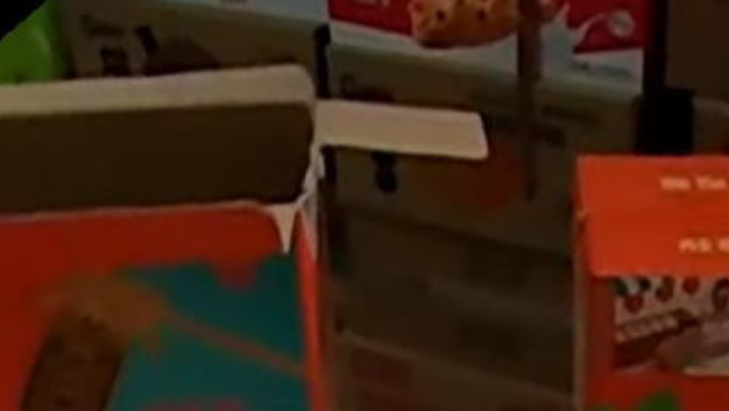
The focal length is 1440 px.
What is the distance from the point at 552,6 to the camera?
184.5 centimetres

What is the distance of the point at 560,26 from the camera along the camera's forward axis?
1.811m

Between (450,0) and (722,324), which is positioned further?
(450,0)

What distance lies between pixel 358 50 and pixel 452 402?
20.92 inches

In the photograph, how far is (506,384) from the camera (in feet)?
6.708

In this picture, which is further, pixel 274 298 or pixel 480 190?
pixel 480 190

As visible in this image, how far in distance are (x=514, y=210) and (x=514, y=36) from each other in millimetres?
236

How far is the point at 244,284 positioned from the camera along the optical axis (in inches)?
24.33

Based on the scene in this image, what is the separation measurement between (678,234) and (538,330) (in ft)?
2.513

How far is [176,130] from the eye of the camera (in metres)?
0.744

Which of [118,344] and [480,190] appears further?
[480,190]

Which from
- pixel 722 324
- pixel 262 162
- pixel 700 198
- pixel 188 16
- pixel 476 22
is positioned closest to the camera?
pixel 262 162

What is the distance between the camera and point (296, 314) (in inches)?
24.32

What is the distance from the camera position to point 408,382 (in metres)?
2.164

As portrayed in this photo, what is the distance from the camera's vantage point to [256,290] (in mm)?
618

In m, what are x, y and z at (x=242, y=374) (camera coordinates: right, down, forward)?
(-0.053, 0.073, 0.631)

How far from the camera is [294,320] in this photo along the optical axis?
61.8cm

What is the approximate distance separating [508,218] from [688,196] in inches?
24.44

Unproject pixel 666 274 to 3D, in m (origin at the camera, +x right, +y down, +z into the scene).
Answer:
(0.247, 0.057, 1.171)

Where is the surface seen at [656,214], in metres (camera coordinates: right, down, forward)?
(0.260, 0.008, 1.273)

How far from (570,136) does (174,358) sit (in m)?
1.238

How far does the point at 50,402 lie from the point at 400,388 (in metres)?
1.568

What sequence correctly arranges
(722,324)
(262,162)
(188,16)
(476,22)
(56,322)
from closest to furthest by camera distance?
(56,322)
(262,162)
(722,324)
(476,22)
(188,16)
